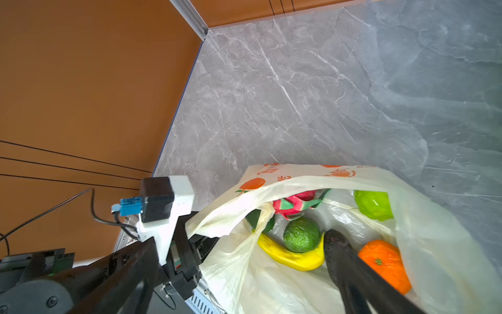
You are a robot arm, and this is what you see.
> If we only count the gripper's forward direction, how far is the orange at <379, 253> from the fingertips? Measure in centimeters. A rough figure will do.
12
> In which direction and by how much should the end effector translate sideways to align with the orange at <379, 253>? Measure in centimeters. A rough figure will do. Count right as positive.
22
